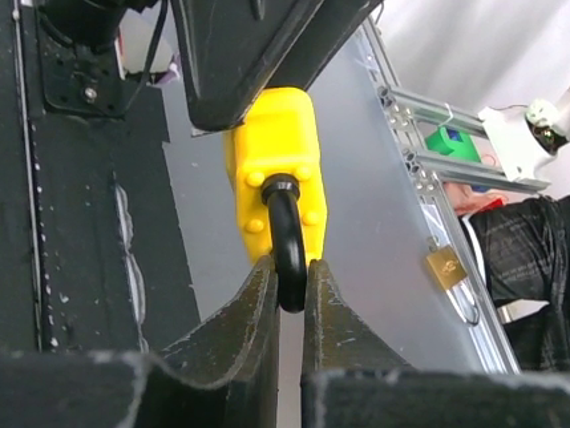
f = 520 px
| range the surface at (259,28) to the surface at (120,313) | 31.7 cm |
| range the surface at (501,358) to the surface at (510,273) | 24.5 cm |
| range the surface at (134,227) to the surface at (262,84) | 32.8 cm |
